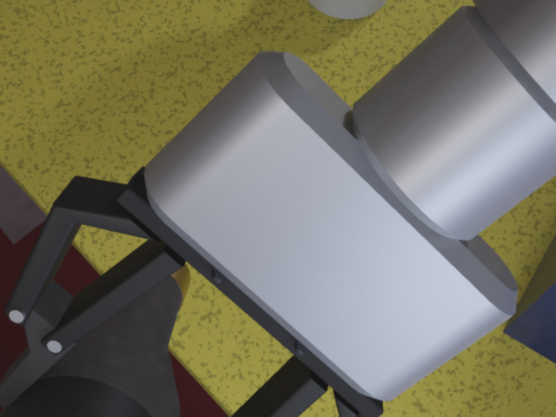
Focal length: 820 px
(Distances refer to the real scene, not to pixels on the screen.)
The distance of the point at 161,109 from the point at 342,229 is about 19.6 inches.
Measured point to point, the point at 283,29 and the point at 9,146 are 10.2 inches apart.
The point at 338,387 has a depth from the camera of 10.0 inches.
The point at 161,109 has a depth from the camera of 27.5 inches.
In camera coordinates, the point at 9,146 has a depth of 26.8 inches.
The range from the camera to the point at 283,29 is 28.9 inches.
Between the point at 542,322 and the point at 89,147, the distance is 15.1 inches.
